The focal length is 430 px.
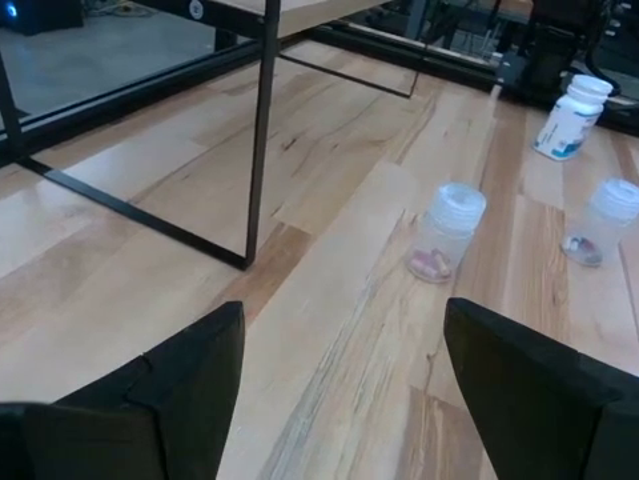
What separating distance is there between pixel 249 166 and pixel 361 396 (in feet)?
0.74

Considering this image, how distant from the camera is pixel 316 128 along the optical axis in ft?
1.50

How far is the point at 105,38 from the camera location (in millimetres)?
2973

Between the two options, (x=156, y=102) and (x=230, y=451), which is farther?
(x=156, y=102)

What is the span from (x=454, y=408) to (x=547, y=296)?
133mm

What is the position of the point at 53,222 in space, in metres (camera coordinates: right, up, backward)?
(-0.174, 0.012, -0.274)

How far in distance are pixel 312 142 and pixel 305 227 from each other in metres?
0.14

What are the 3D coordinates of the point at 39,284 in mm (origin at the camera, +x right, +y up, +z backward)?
(-157, -25, -234)

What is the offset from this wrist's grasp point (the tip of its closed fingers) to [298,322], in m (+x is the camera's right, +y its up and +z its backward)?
(-0.018, -0.027, -0.138)

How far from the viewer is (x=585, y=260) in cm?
34.8

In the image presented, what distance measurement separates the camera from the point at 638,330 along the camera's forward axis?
0.30m

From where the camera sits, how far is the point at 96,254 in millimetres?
260

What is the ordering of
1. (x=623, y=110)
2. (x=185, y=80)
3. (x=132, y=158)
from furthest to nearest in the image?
1. (x=623, y=110)
2. (x=185, y=80)
3. (x=132, y=158)

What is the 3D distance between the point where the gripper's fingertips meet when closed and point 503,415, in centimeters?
4.2

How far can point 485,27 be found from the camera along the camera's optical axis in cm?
249.9

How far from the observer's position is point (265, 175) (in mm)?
364

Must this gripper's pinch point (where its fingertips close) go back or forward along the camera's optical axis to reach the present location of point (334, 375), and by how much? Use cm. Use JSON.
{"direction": "forward", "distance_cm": 11.4}

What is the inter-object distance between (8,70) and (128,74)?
0.62 meters

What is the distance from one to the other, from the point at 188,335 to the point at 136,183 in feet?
0.90

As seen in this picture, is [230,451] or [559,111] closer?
[230,451]

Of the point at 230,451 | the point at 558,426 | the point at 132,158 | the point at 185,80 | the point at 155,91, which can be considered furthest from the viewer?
the point at 185,80

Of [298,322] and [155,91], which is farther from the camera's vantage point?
[155,91]

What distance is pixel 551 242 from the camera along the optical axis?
0.36 meters

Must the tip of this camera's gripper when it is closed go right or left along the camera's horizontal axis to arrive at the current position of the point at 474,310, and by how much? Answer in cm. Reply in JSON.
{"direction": "right", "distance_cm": 2.8}

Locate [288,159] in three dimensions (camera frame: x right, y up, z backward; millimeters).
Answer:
(-29, 73, -394)

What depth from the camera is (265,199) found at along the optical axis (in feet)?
1.11

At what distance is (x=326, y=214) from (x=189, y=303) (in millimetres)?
135
